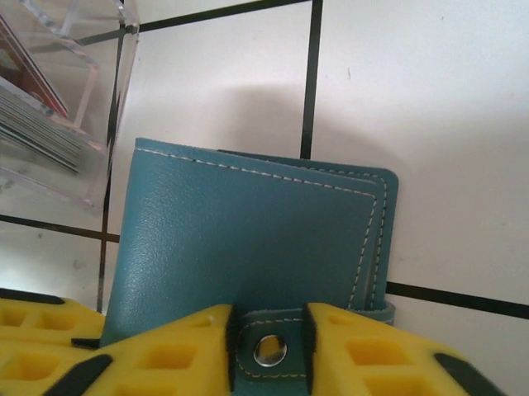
Q1. For the fingers to point straight at the silver snap at (269, 351), how much horizontal and vertical travel is needed?
A1. Shift 0.0 inches left and 0.2 inches down.

